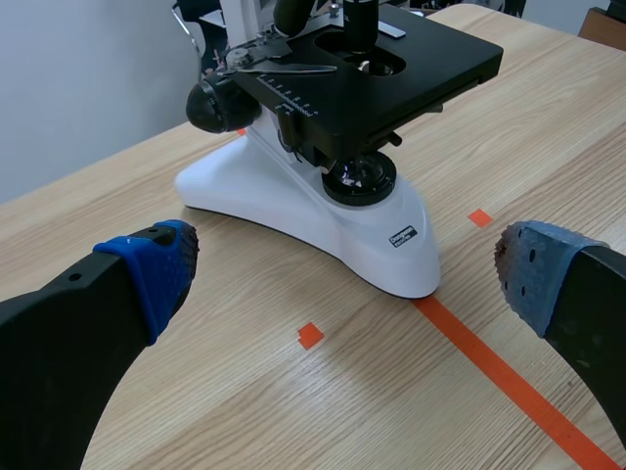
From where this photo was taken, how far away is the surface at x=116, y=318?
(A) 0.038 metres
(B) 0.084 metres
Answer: B
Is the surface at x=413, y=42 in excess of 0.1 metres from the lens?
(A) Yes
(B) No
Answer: A
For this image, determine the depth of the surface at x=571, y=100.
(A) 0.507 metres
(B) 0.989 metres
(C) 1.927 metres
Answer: A
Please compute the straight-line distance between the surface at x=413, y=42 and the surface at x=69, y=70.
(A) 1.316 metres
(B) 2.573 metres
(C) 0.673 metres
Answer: A
